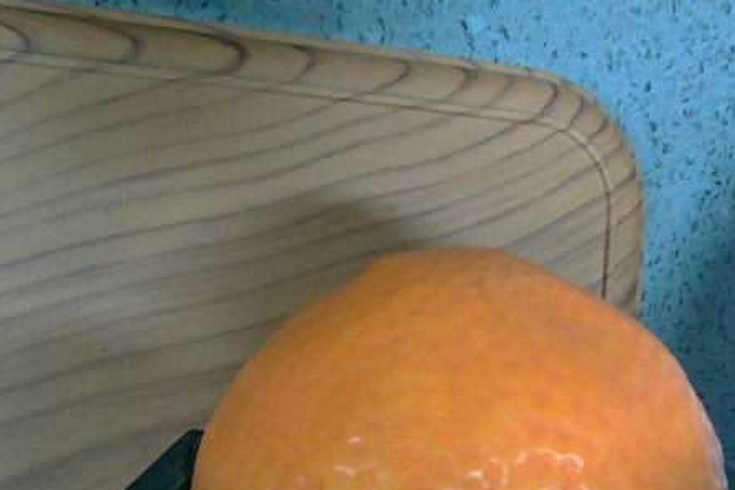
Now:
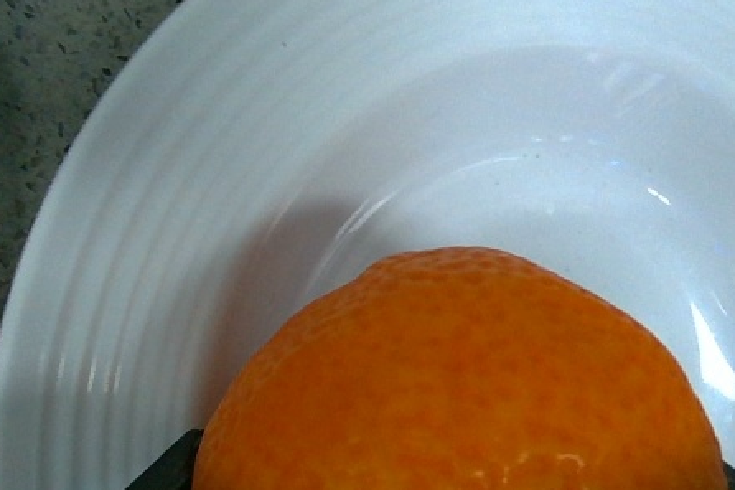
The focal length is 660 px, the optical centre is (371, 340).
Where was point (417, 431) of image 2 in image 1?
moved
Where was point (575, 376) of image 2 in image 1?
moved
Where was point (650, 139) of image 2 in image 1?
out of view
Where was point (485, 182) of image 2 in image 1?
out of view
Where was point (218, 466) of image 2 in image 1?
on the gripper
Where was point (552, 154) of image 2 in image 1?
out of view
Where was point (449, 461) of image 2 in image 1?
moved
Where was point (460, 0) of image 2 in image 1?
out of view
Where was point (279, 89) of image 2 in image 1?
out of view
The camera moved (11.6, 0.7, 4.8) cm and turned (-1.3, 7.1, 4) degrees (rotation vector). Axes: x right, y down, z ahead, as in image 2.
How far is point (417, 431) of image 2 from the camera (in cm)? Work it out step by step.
Match in image 1: it moved, so can't triangulate
Estimated depth ≈ 6.6 cm
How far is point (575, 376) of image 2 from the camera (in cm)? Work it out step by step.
Match in image 1: it moved, so can't triangulate
Estimated depth ≈ 7.0 cm
